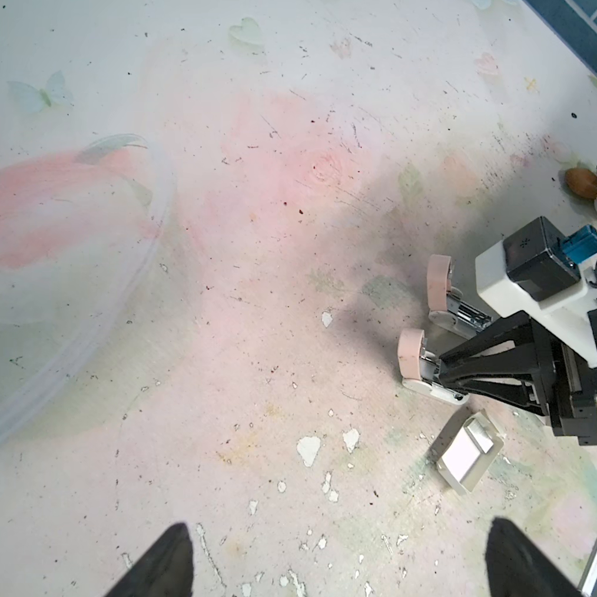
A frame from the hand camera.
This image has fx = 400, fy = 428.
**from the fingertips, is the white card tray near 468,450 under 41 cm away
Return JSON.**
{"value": true}

